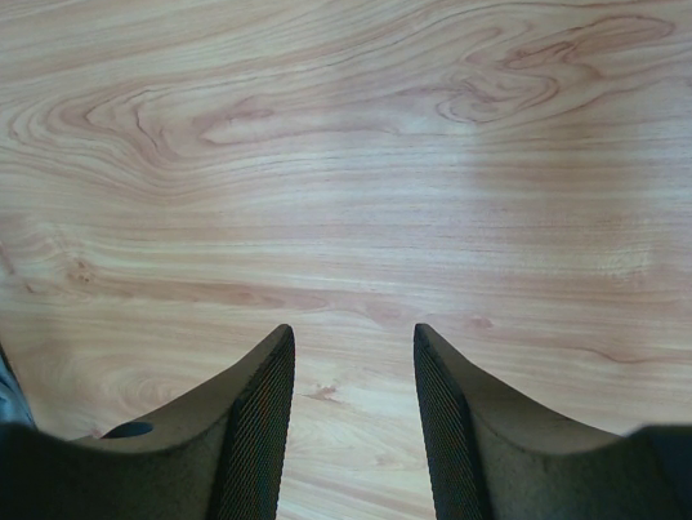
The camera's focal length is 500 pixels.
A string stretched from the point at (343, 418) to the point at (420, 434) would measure 4.8 cm.
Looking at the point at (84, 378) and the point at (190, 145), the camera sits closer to the point at (190, 145).
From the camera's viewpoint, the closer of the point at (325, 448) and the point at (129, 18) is the point at (129, 18).
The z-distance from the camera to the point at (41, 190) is 33.4 cm.
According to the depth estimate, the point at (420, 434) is 27.3 cm from the camera.
